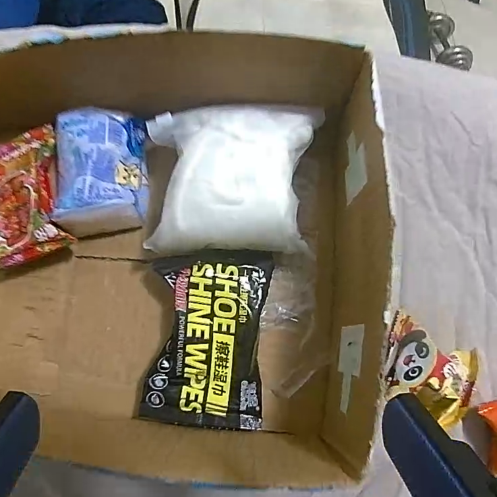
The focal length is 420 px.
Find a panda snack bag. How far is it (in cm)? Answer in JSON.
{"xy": [429, 365], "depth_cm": 24.2}
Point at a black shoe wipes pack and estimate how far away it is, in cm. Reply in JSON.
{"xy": [213, 345], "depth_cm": 25.8}
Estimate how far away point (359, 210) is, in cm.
23.0
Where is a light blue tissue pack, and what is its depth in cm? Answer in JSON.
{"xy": [98, 170], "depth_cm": 27.2}
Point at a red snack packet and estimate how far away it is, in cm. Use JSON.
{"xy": [17, 200], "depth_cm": 28.5}
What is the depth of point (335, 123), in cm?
27.8
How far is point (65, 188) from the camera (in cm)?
27.3
